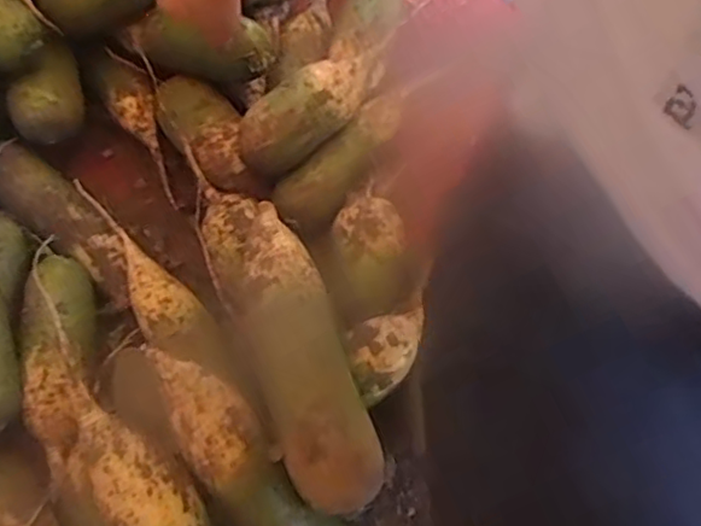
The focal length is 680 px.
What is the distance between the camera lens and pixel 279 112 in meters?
0.601

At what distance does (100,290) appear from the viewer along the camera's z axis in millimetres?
631

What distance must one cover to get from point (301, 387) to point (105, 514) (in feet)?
0.531

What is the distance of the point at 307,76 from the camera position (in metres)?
0.625

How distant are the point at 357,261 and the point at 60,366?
26.5 centimetres

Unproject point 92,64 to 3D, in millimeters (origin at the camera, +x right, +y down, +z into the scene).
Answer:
(-271, -208, 701)

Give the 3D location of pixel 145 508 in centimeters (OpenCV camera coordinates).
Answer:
(-14.3, 17.0, 47.2)

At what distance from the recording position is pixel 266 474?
0.511 metres

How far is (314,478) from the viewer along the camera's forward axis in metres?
0.488

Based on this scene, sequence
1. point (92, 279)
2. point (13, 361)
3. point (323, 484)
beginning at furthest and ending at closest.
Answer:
1. point (92, 279)
2. point (13, 361)
3. point (323, 484)

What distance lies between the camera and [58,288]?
0.573 metres

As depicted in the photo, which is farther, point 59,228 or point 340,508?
point 59,228

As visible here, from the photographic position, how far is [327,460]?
490 mm

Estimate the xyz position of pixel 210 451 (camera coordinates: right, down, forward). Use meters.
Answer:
(-0.100, 0.135, 0.488)

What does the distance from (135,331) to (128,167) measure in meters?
0.196

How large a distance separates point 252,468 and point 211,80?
0.401m

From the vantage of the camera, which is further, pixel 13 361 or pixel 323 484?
pixel 13 361

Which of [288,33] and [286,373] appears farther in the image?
[288,33]

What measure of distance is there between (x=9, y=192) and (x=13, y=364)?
0.186 meters

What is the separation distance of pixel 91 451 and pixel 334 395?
179 millimetres

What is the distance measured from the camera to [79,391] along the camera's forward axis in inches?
19.67

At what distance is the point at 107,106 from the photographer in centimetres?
71.0

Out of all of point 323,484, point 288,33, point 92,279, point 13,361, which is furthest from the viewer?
point 288,33
